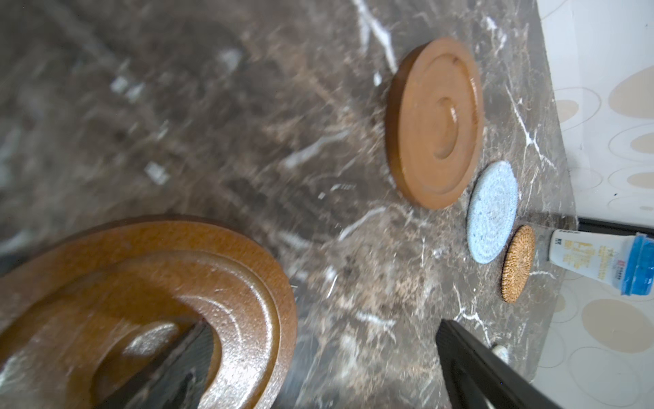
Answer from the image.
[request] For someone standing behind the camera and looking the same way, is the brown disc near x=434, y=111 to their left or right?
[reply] right
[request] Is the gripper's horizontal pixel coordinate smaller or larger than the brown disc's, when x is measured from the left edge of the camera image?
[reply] smaller
